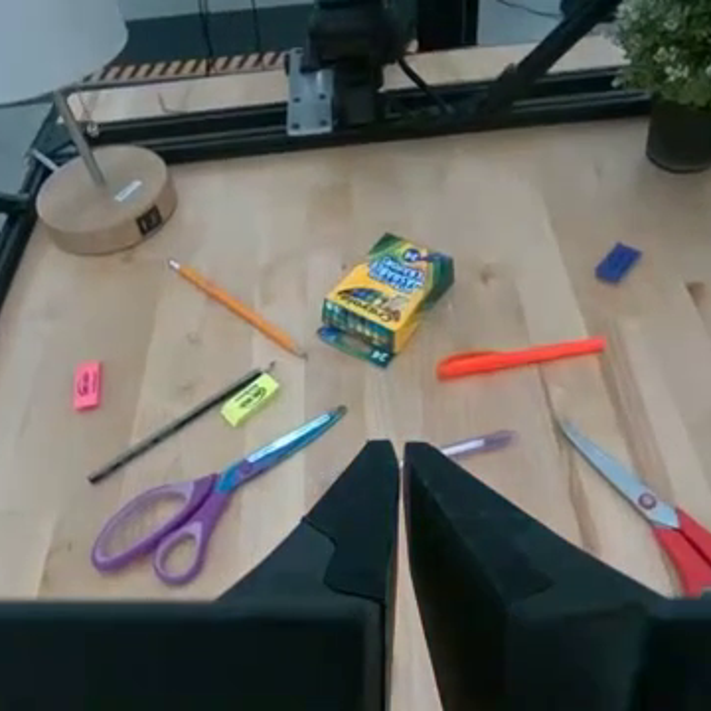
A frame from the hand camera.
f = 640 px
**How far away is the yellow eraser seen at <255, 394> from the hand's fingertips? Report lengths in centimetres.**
~41.5 cm

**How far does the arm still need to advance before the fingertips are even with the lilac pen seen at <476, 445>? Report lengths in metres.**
~0.323 m

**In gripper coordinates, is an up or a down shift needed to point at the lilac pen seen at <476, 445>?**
Down

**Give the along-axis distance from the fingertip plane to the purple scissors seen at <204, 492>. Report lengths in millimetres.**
~307 mm

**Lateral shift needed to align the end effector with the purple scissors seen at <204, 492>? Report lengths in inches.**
4.4 in left

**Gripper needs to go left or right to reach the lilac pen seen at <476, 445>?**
Right

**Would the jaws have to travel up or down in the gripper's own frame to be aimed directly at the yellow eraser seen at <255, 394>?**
Down

